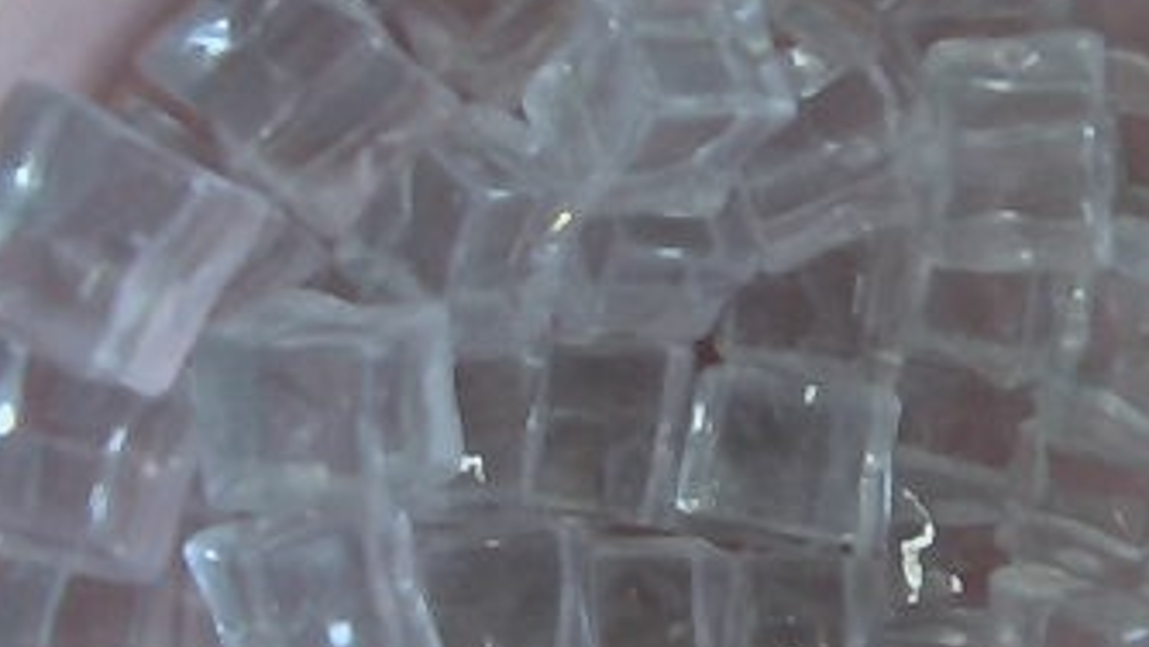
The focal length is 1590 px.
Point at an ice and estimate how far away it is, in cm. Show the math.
Location: (94, 246)
Edge pixels: (37, 351), (150, 146)
Apparent size = sqrt((150 - 37)**2 + (351 - 146)**2) = 234 px
Actual size ~ 2.3 cm
Distance = focal length * actual size / apparent size = 1590 * 2.3 / 234 = 15.6 cm
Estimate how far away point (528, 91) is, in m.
0.182
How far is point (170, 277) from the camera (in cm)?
15.9
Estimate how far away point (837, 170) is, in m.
0.198
